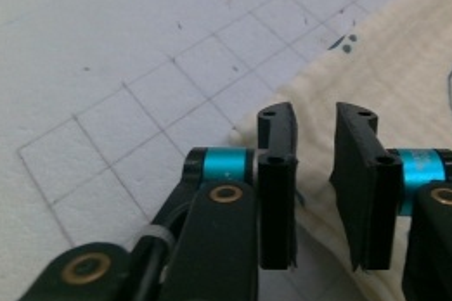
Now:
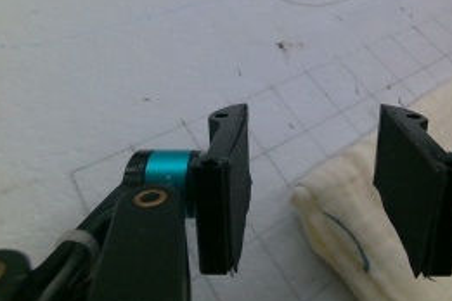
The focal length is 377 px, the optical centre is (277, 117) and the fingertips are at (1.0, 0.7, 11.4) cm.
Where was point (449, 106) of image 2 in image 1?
[398, 20]
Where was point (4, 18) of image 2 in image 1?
out of view
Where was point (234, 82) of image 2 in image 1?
[174, 36]
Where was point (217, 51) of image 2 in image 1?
[155, 8]
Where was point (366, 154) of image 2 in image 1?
[303, 87]
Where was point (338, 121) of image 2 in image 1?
[285, 55]
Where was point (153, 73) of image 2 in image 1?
[91, 43]
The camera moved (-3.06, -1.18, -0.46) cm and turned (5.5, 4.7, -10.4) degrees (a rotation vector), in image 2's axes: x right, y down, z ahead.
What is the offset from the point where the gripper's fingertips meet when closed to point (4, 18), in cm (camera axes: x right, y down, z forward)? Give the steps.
Match in image 1: out of view, so can't triangulate
Depth by eye: about 14.6 cm
Right of the camera = (x - centre x) * depth / focal length = (4 - 277) * 14.6 / 377 = -10.6 cm
Down from the camera = (y - centre y) * depth / focal length = (18 - 117) * 14.6 / 377 = -3.8 cm
From the fingertips = (right, down, depth) - fingertips = (-10.6, -3.8, 14.6) - (1.0, 0.7, 11.4) = (-11.6, -4.5, 3.2) cm
Between the fingers? no
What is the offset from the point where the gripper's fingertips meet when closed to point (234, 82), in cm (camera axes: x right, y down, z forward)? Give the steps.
Match in image 1: (174, 36)
Lens distortion: small
Corrected for the turn = (174, 36) rotated by (-5.5, -4.7, 10.4) degrees = (156, 51)
Disparity in x = 156 - 234 = -78 px
Pixels from centre = 156 - 277 = -121 px
Depth = (focal length * move right - pixels from centre * move ahead) / disparity = (377 * (-3.06) - (-121) * (-0.46)) / (-78) = (-1153.62 - 55.66) / (-78) = -1209.28 / (-78) = 15.5 cm
Right of the camera = (x - centre x) * depth / focal length = (234 - 277) * 15.5 / 377 = -1.8 cm
Down from the camera = (y - centre y) * depth / focal length = (82 - 117) * 15.5 / 377 = -1.4 cm
From the fingertips = (right, down, depth) - fingertips = (-1.8, -1.4, 15.5) - (1.0, 0.7, 11.4) = (-2.8, -2.1, 4.1) cm
Between the fingers? no
